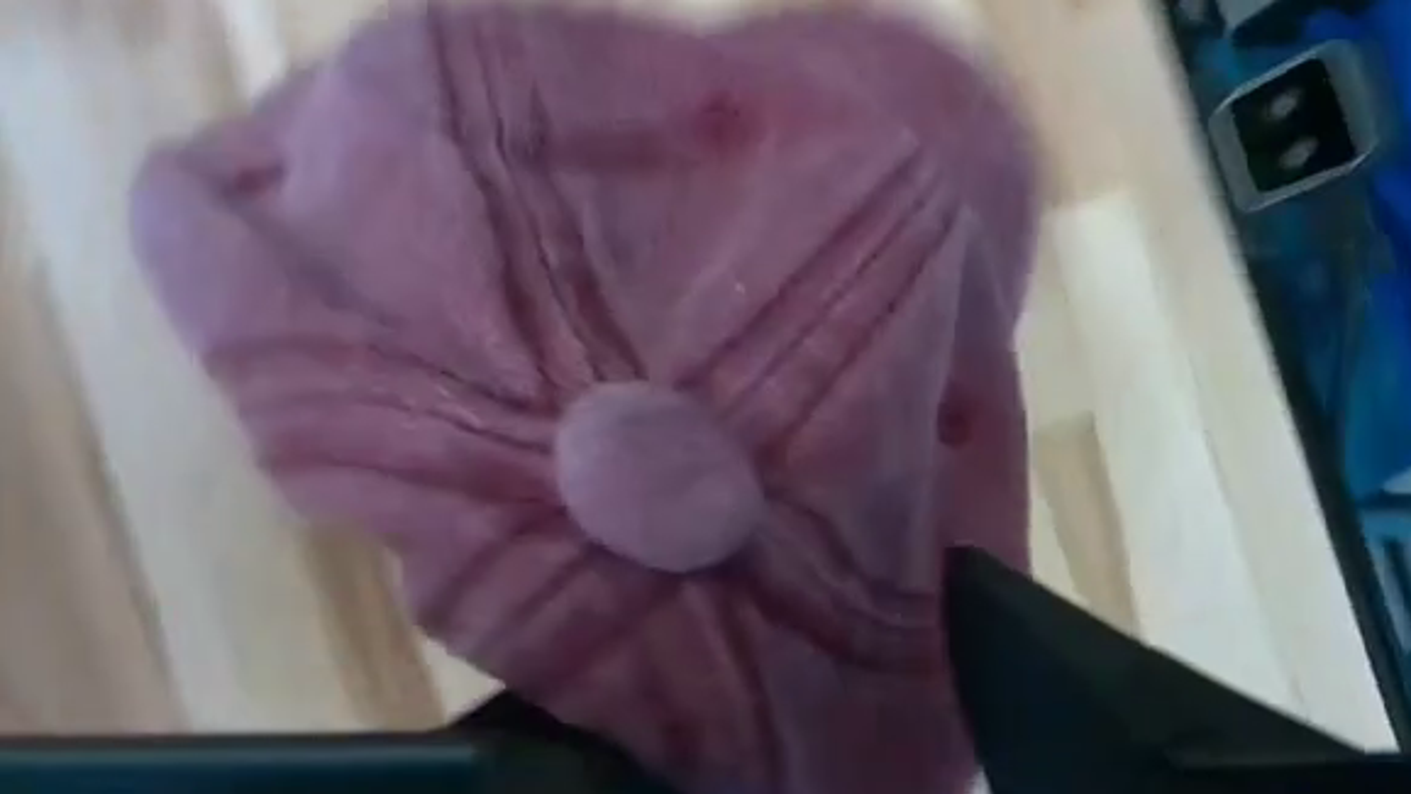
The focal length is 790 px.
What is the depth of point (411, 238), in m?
0.092
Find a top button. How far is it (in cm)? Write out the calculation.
Position in the image: (657, 475)
Edges: (575, 401), (729, 555)
Size in the image = √((729 − 575)² + (555 − 401)²) = 218 px
Physical size ≈ 2.4 cm
Depth = focal length × physical size / size in the image = 790 × 2.4 / 218 = 8.7 cm
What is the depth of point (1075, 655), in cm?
7.3
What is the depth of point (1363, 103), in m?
0.268
